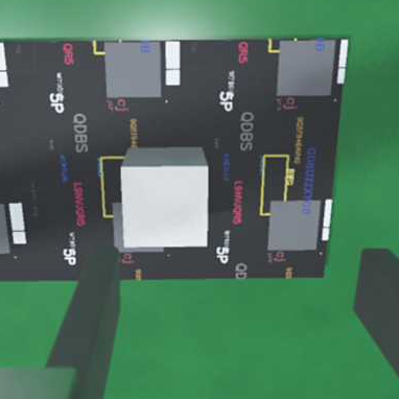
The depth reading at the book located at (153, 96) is 25.7cm.
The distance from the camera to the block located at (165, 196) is 23.1cm.
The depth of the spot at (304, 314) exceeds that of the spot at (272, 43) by 8.0cm.
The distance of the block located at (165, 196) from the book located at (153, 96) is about 6.5cm.
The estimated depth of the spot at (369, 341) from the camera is 34.2cm.
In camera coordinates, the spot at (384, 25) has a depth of 26.7cm.
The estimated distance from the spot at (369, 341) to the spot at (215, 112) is 21.1cm.
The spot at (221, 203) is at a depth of 28.2cm.
